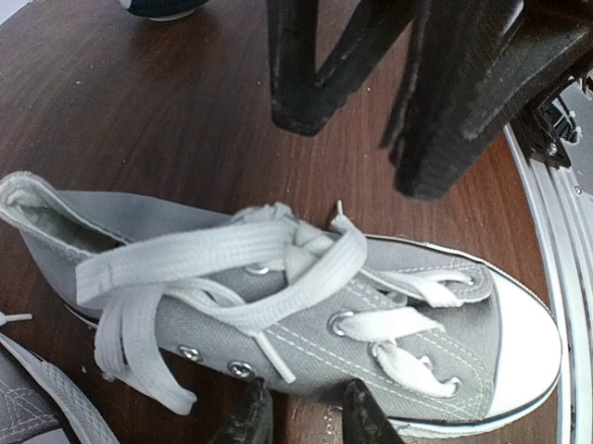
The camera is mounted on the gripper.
Which way along the image's horizontal axis does the grey sneaker at [60, 413] need to go to meet the grey canvas shoe at [252, 293]? Reply with left or right. Answer: right
On screen, must the grey canvas shoe at [252, 293] move down or up to reach the grey sneaker at [60, 413]? Answer: down
Would moving the gripper ahead by 2 cm leave its fingertips short of the grey canvas shoe at [252, 293]? Reply YES or NO. Answer: NO
